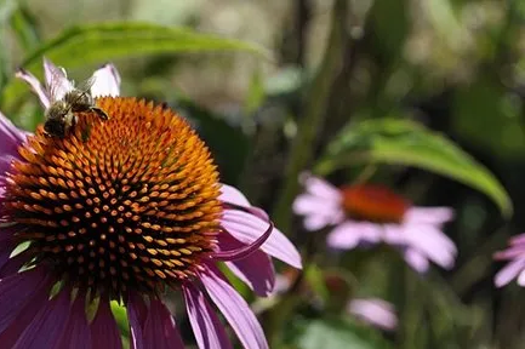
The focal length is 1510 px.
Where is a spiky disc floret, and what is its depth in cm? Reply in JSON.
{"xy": [119, 200], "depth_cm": 27.5}
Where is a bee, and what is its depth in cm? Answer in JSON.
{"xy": [68, 104], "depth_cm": 27.4}
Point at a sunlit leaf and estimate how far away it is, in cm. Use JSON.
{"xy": [120, 46], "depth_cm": 32.2}
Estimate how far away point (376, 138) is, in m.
0.371
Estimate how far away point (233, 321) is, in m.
0.273
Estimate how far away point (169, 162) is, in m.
0.280
